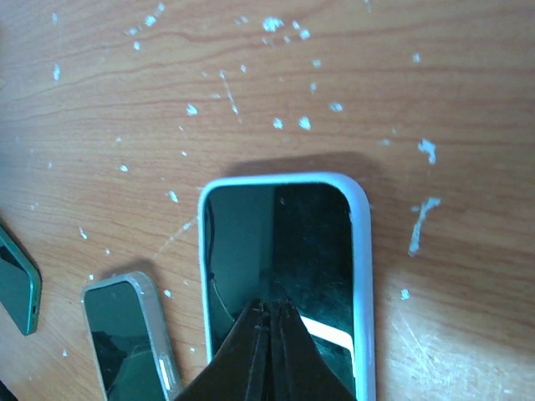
The sideways direction that takes the gripper away from the phone at (x=129, y=337) is right.
For the case at (x=145, y=288) to line up with the gripper, a person would need to move it in this view to the right.
